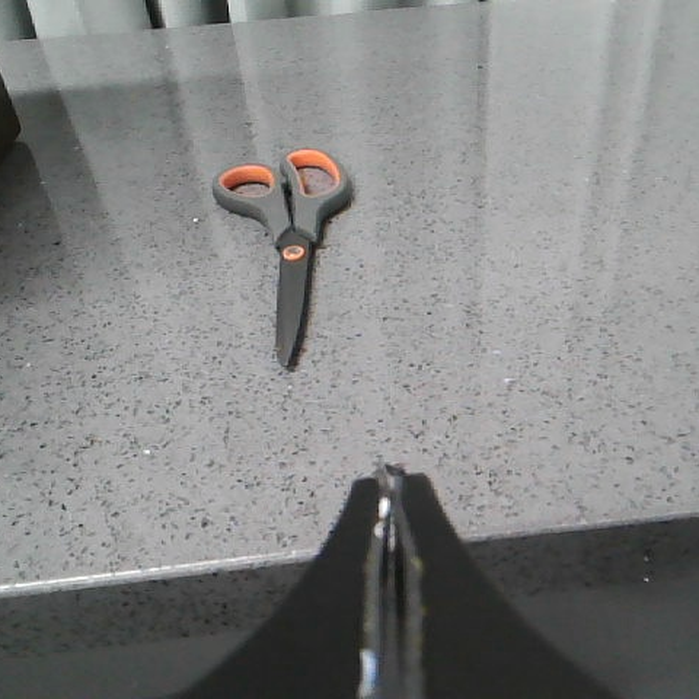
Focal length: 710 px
[request] fingertips to the scissors at (291, 211) under 0.4 m? Return a boolean.
[reply] true
